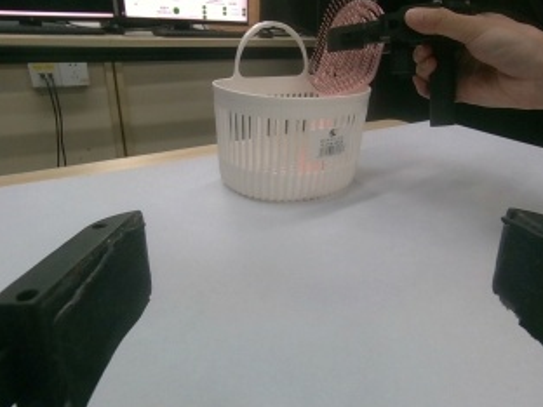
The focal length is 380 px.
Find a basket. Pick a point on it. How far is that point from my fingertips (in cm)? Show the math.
Where the fingertips would meet: at (317, 226), depth ~ 11.4 cm
Basket: at (289, 129), depth ~ 32.3 cm
Ahead = object depth - fingertip depth = 32.3 - 11.4 = 20.9 cm
Right of the fingertips ~ -0.5 cm
Down from the fingertips ~ -6.9 cm
Straight-line distance = sqrt(ahead**2 + right**2 + down**2) = sqrt(20.9**2 + (-0.5)**2 + (-6.9)**2) = 22.0 cm
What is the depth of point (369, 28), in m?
0.333
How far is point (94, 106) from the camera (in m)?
1.343
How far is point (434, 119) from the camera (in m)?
0.372
